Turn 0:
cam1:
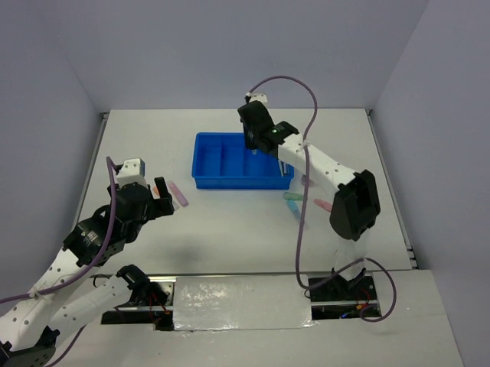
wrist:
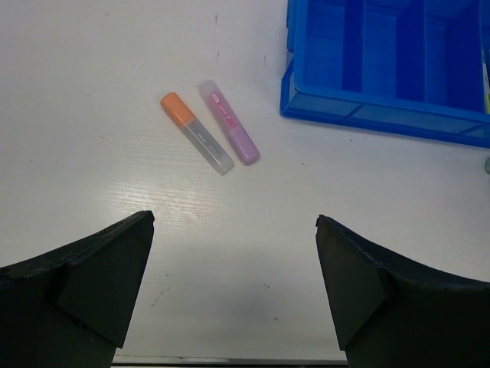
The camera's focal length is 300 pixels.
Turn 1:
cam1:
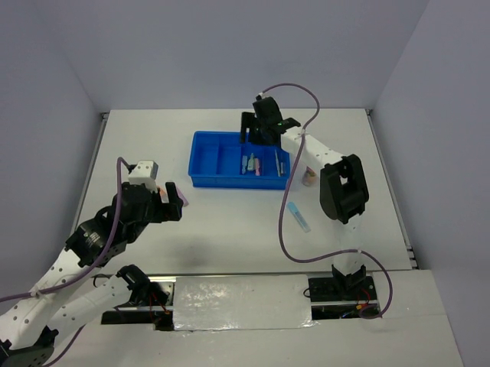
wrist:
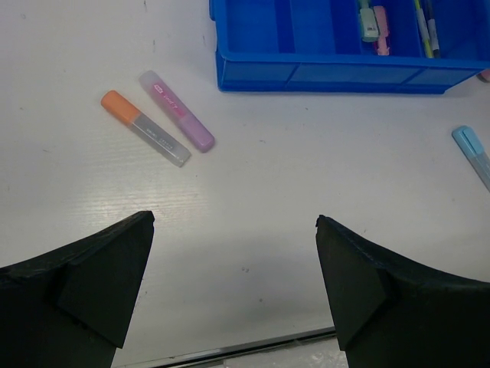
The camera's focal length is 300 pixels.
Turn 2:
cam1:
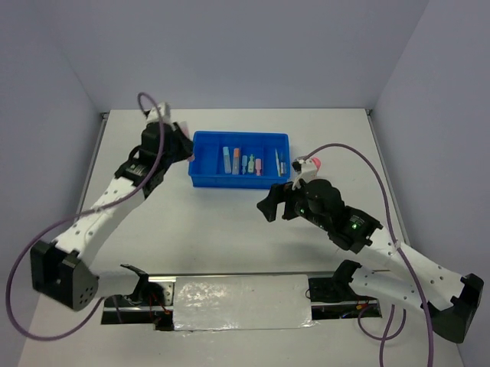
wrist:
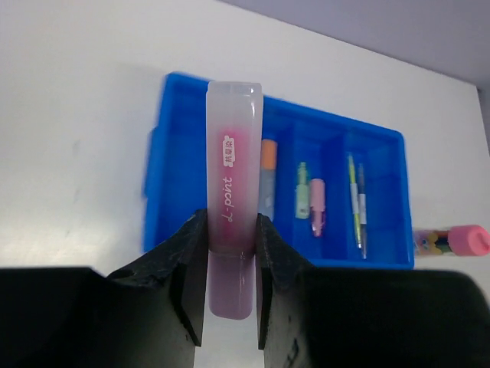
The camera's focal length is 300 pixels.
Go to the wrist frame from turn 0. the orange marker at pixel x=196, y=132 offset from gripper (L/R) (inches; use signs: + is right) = -2.2
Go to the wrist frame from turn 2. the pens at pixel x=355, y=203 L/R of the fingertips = right
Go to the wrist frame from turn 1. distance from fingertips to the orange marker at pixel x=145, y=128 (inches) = 9.5
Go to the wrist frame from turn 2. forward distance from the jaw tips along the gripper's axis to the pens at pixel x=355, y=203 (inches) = 7.8
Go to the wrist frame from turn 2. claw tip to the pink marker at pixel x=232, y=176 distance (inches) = 1.2
